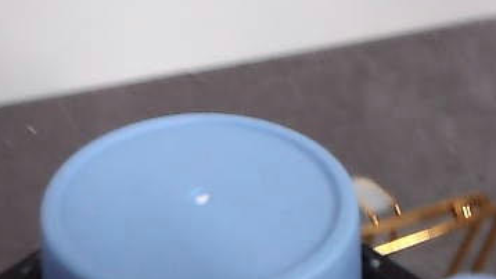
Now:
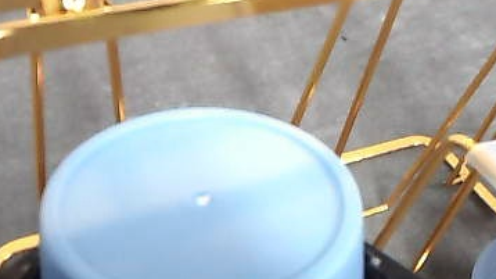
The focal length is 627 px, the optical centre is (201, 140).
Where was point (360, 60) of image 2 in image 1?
hidden
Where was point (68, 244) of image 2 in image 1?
moved
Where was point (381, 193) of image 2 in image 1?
out of view
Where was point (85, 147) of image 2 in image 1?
moved
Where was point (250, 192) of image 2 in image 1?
moved
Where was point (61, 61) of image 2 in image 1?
out of view
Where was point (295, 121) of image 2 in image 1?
out of view
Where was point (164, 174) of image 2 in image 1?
moved
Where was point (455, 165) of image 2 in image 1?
out of view
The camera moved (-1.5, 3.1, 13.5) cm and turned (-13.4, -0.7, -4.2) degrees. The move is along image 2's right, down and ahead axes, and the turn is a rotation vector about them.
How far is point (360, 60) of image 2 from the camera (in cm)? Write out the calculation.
In image 1: hidden, so can't triangulate
Depth ≈ 37.5 cm
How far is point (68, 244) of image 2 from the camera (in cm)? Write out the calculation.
In image 1: it moved, so can't triangulate
Depth ≈ 9.2 cm
